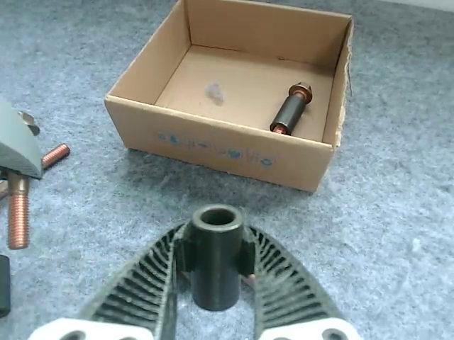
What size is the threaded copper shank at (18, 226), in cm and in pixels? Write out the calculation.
Physical size ≈ 2.8 cm
Edge pixels: (18, 194), (18, 248)
Size in pixels = 248 - 194 = 54 px
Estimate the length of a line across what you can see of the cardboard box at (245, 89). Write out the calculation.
Physical size ≈ 15.7 cm
Edge pixels: (126, 69), (344, 106)
Size in pixels = sqrt((344 - 126)^2 + (106 - 69)^2) = 221 px
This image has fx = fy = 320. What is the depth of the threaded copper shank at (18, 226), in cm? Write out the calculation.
Distance = focal length * physical size / size in pixels = 320 * 2.8 / 54 = 16.6 cm
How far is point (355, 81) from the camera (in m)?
0.300
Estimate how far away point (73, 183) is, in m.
0.239
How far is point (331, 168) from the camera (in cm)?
24.4
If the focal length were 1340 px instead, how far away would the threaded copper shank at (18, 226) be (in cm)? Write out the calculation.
Distance = focal length * physical size / size in pixels = 1340 * 2.8 / 54 = 69.5 cm
